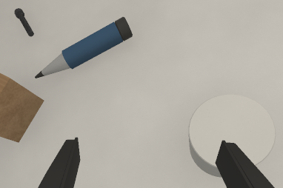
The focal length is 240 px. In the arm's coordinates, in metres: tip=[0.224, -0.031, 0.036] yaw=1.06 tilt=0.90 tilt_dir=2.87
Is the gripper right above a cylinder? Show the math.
Cylinder: at (230, 127)
Going straight down, the gripper lands at: (169, 173)
Error right in the image ~ 0.036 m
Error up in the image ~ 0.019 m
Image right, in the arm's axes = (cos(yaw), sin(yaw)) = (cos(1.06), sin(1.06)) = (0.489, 0.872)
Image up, in the arm's axes = (-sin(yaw), cos(yaw)) = (-0.872, 0.489)
Move = error right * image right + error up * image up = 0.036 * (0.489, 0.872) + 0.019 * (-0.872, 0.489) = (0.001, 0.041) m
Target = tip + move = (0.224, -0.031) + (0.001, 0.041) = (0.225, 0.010) m
Length of the move = sqrt(0.001**2 + 0.041**2) = 0.041 m
Lined up (within 0.02 m)? 0.041 >= 0.02, so no
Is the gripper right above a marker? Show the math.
Marker: at (89, 47)
Going straight down, the gripper lands at: (169, 173)
Error right in the image ~ -0.061 m
Error up in the image ~ 0.103 m
Image right, in the arm's axes = (cos(yaw), sin(yaw)) = (cos(1.06), sin(1.06)) = (0.489, 0.872)
Image up, in the arm's axes = (-sin(yaw), cos(yaw)) = (-0.872, 0.489)
Move = error right * image right + error up * image up = -0.061 * (0.489, 0.872) + 0.103 * (-0.872, 0.489) = (-0.120, -0.003) m
Target = tip + move = (0.224, -0.031) + (-0.120, -0.003) = (0.104, -0.034) m
Length of the move = sqrt((-0.120)**2 + (-0.003)**2) = 0.120 m
Lined up (within 0.02 m)? 0.120 >= 0.02, so no
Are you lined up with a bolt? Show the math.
Bolt: at (24, 21)
Going straight down, the gripper lands at: (169, 173)
Error right in the image ~ -0.142 m
Error up in the image ~ 0.155 m
Image right, in the arm's axes = (cos(yaw), sin(yaw)) = (cos(1.06), sin(1.06)) = (0.489, 0.872)
Image up, in the arm's axes = (-sin(yaw), cos(yaw)) = (-0.872, 0.489)
Move = error right * image right + error up * image up = -0.142 * (0.489, 0.872) + 0.155 * (-0.872, 0.489) = (-0.205, -0.048) m
Target = tip + move = (0.224, -0.031) + (-0.205, -0.048) = (0.019, -0.079) m
Length of the move = sqrt((-0.205)**2 + (-0.048)**2) = 0.211 m
Lined up (within 0.02 m)? 0.211 >= 0.02, so no
